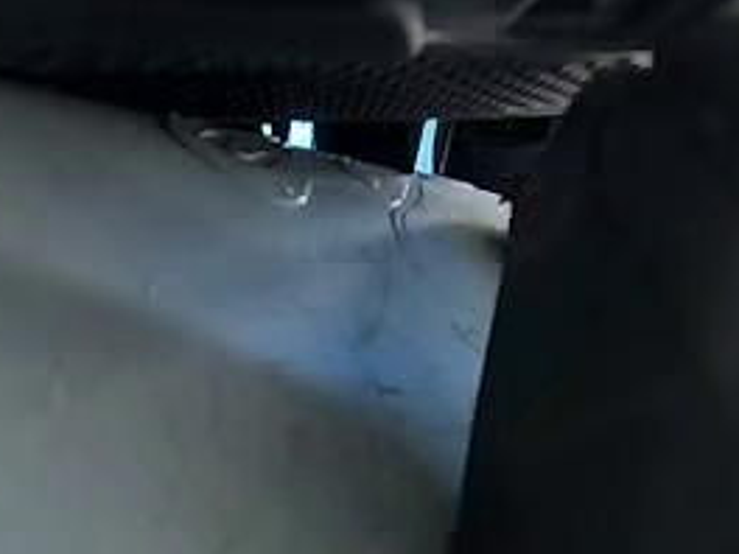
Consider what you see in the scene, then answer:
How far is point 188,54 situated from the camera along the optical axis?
0.062 metres

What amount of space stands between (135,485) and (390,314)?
0.090 feet

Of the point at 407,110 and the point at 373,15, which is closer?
the point at 373,15

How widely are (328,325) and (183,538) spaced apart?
0.069 feet

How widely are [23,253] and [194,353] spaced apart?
0.015 meters

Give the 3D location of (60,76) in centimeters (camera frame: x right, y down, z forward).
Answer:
(-2.5, -1.6, 6.7)

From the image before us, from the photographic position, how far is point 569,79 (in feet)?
0.227

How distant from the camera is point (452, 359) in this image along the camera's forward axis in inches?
3.03

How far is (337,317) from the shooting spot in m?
0.071

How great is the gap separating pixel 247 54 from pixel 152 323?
2.1 cm

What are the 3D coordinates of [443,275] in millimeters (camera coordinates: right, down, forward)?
(7, 0, 81)

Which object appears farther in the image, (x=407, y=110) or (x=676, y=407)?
(x=407, y=110)

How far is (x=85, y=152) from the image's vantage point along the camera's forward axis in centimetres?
6.7

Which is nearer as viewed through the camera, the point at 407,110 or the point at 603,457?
the point at 603,457

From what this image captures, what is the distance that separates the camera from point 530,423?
2.47 inches

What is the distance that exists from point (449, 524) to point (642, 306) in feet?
0.092

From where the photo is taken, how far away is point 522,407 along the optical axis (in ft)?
0.208

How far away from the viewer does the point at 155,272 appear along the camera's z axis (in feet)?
0.210

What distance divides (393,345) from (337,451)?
11mm

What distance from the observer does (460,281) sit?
8.2 cm

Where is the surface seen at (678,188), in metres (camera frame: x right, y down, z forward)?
(0.018, -0.005, 0.053)
